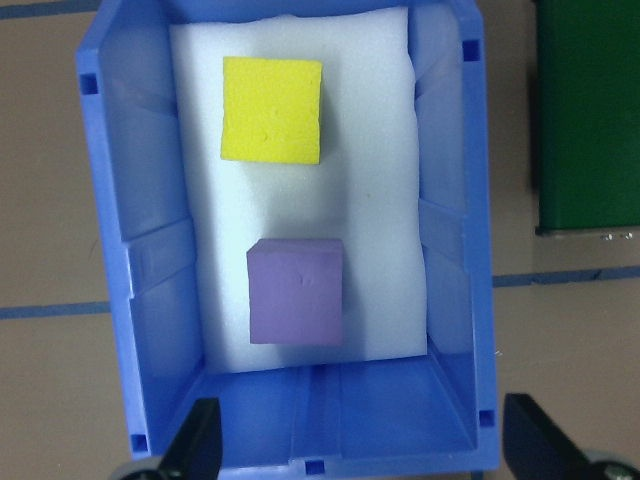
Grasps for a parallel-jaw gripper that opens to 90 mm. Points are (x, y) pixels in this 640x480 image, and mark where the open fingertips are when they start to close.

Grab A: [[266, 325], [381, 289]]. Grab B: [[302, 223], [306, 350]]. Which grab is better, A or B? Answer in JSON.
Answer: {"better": "B", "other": "finger_hits_object"}

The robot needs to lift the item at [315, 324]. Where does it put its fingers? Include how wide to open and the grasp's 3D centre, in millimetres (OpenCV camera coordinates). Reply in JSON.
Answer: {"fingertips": [[240, 287], [356, 288]], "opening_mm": 79, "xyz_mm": [-17, 32, 316]}

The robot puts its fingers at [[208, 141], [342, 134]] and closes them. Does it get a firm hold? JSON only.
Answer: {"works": true}

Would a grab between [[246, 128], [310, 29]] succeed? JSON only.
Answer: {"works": false, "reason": "finger_hits_object"}

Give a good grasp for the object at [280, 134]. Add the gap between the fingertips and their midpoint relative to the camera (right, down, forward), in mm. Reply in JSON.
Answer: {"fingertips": [[215, 115], [337, 120]], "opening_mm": 79, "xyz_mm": [-31, -80, 302]}

